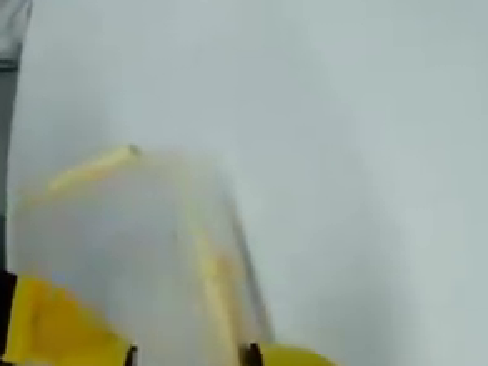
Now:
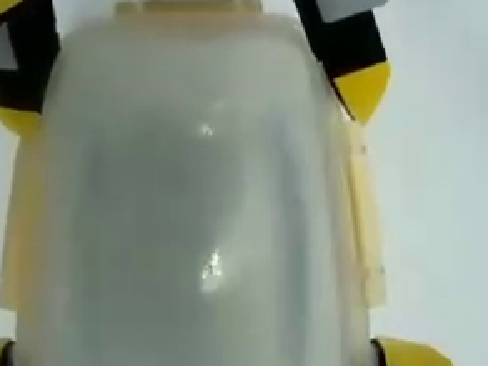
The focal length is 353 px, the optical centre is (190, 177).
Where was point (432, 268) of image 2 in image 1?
[362, 115]
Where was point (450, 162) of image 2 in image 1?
[361, 29]
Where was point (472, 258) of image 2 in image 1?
[409, 96]
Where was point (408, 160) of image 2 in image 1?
[316, 43]
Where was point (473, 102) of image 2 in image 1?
out of view
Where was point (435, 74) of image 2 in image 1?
out of view
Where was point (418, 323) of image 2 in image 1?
[362, 164]
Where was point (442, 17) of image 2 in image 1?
out of view
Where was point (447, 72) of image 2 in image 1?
out of view
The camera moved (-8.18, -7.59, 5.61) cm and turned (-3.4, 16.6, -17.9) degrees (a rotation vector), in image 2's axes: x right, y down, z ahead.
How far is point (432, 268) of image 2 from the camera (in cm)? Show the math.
In image 1: (362, 115)
Lens distortion: too large to triangulate
Depth by eye ≈ 15.9 cm
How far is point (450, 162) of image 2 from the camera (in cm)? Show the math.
In image 1: (361, 29)
Lens distortion: too large to triangulate
Depth by eye ≈ 18.2 cm
